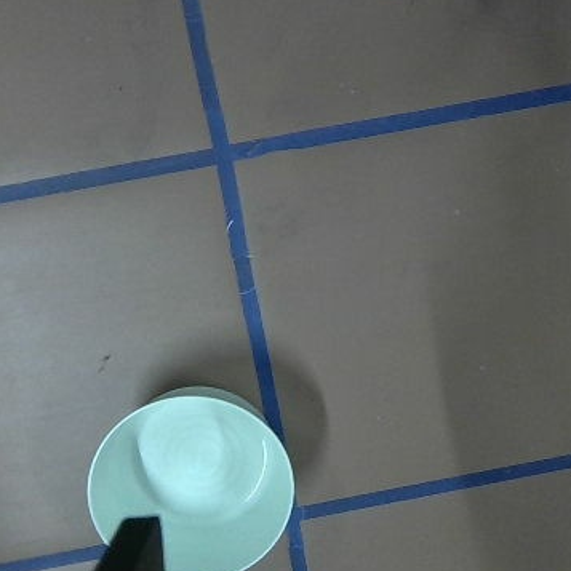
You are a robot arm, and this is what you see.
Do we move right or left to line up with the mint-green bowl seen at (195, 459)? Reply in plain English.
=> The mint-green bowl? left.
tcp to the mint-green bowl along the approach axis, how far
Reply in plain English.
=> 30.2 centimetres more.
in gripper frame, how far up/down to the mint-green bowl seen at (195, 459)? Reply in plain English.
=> Shift 9.6 centimetres down.
